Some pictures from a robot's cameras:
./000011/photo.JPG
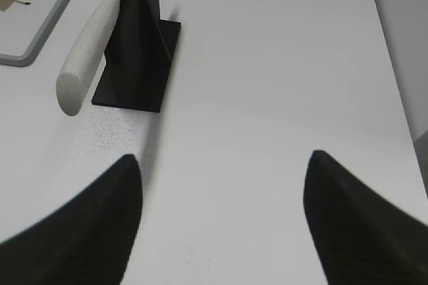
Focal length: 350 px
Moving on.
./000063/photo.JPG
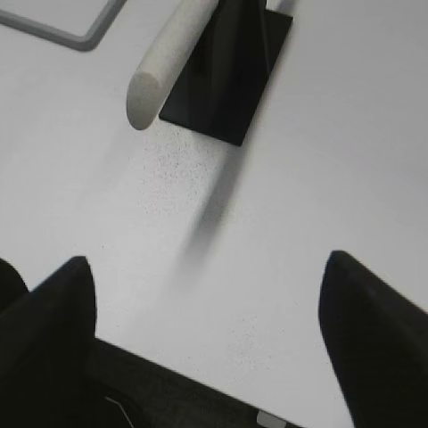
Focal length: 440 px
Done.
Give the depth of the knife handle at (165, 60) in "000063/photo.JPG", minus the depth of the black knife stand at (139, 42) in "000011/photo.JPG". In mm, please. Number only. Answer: -168
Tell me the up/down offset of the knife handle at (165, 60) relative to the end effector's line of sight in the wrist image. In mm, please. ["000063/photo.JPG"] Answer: 44 up
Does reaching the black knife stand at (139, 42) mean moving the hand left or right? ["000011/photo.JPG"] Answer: left
